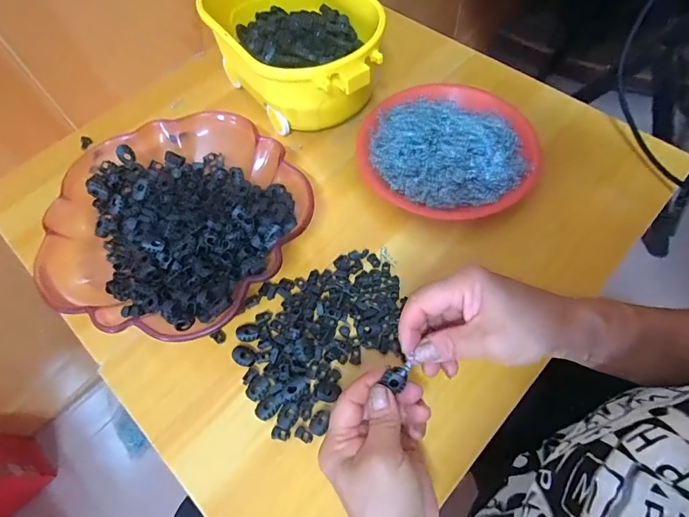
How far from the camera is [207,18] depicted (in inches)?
18.88

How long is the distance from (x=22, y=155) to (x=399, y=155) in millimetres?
458

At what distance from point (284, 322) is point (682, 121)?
4.430 feet

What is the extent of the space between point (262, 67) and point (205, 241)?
19.1 cm

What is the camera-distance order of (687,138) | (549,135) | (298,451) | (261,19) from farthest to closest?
(687,138) → (261,19) → (549,135) → (298,451)

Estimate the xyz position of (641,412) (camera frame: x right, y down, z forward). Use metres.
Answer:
(0.176, 0.092, 0.250)

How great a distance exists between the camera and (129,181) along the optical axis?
0.448 m

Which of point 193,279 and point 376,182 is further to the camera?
point 376,182

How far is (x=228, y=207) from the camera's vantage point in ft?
1.435

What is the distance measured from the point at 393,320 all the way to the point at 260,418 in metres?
0.146

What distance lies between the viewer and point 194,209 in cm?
43.9

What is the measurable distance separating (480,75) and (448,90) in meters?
0.074

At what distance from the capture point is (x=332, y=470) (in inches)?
11.26

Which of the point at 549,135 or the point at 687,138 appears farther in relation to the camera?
the point at 687,138

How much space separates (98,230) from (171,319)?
0.486 ft

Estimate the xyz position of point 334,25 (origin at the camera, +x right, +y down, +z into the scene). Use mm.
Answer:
(-12, -279, 504)

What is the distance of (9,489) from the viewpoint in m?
0.721

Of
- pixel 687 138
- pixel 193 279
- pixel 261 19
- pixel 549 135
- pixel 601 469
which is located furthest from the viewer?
pixel 687 138

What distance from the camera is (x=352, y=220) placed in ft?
1.578

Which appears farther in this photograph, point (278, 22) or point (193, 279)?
point (278, 22)

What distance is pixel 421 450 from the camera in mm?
321

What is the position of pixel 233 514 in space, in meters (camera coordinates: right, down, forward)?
(-0.087, 0.201, 0.330)

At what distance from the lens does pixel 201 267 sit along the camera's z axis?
39.1 centimetres
